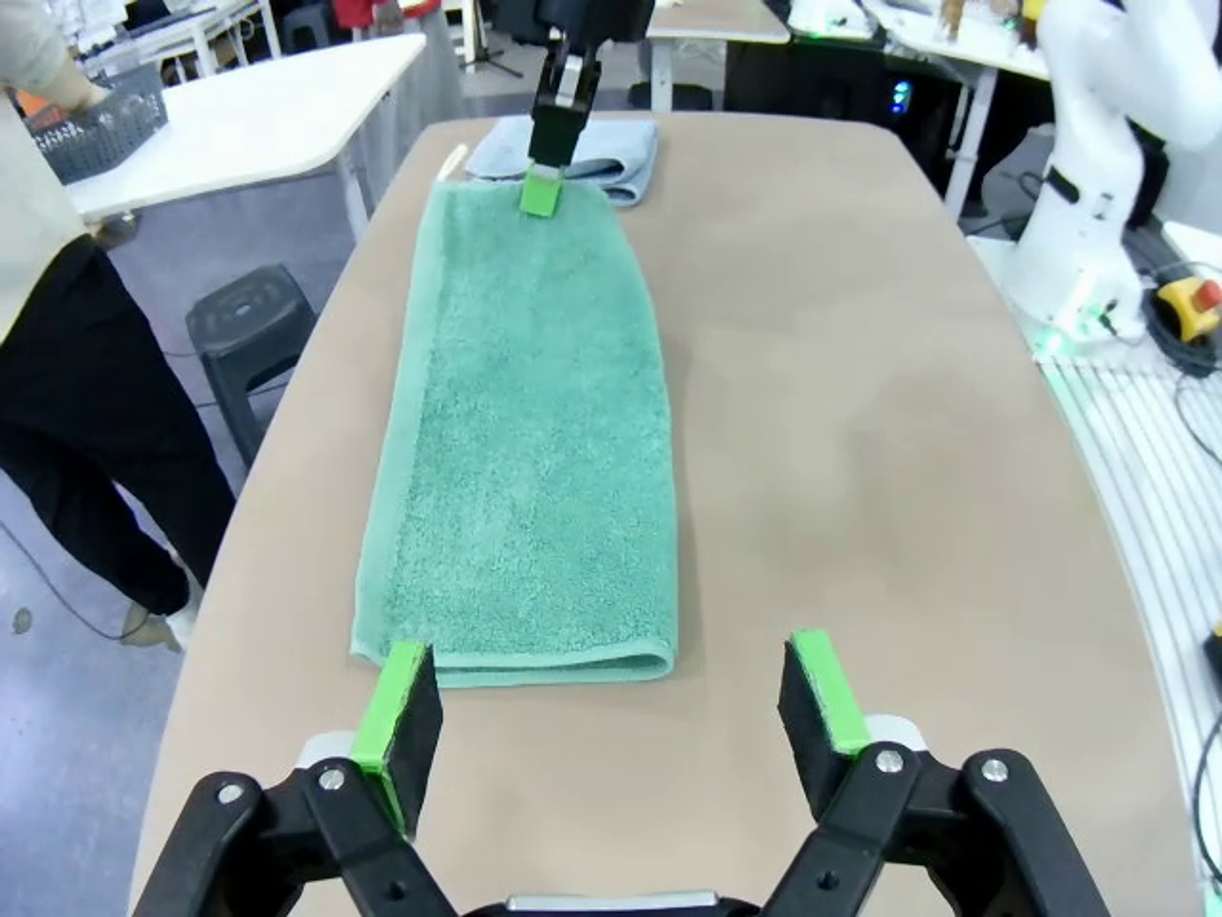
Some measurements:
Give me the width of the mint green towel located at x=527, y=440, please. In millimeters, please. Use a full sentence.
Width-wise, the mint green towel located at x=527, y=440 comes in at 186 millimetres.

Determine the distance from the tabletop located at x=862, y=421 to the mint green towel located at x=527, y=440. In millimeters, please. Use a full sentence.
Measured point to point, the tabletop and the mint green towel located at x=527, y=440 are 226 millimetres apart.

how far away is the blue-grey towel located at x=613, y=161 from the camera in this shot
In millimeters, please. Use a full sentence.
The camera is separated from the blue-grey towel located at x=613, y=161 by 642 millimetres.

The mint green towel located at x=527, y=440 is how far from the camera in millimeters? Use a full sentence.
The mint green towel located at x=527, y=440 sits 440 millimetres from the camera.

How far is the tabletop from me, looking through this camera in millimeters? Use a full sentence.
Relative to the camera, the tabletop sits at a depth of 454 millimetres.

